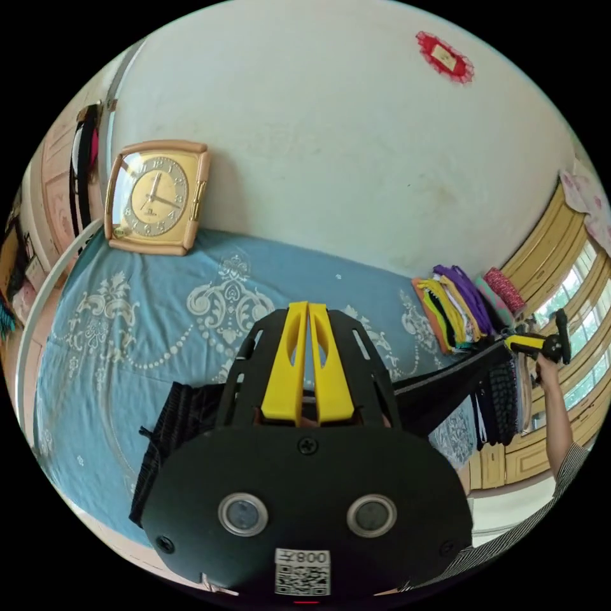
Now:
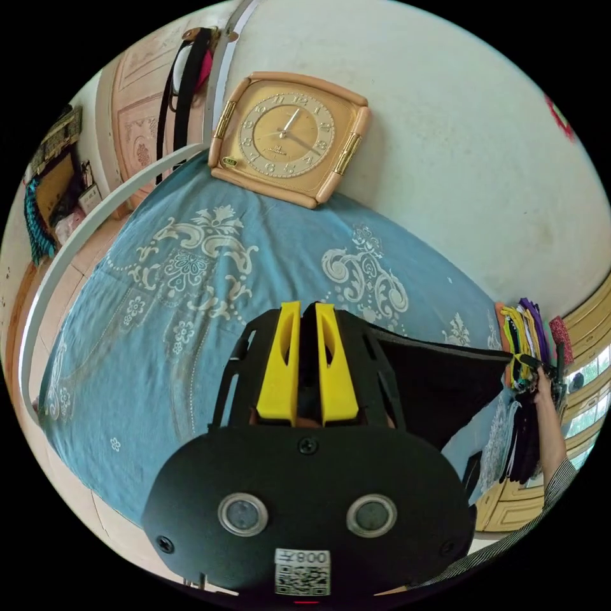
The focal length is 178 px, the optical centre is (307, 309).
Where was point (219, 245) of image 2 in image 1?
[114, 308]
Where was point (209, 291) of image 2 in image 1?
[110, 344]
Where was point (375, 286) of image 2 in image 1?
[237, 308]
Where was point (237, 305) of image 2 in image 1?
[127, 351]
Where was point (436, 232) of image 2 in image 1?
[314, 236]
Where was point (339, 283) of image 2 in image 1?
[201, 315]
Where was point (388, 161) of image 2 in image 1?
[244, 188]
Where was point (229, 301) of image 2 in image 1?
[122, 348]
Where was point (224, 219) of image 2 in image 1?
[117, 284]
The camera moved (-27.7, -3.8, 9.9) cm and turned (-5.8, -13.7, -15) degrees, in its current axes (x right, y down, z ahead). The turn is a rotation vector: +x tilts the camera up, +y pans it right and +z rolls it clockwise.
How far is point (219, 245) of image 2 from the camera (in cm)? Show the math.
Match in image 1: (114, 308)
Lens distortion: too large to triangulate
Depth by eye ≈ 39.4 cm
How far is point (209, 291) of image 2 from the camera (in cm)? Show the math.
Match in image 1: (110, 344)
Lens distortion: too large to triangulate
Depth by eye ≈ 34.4 cm
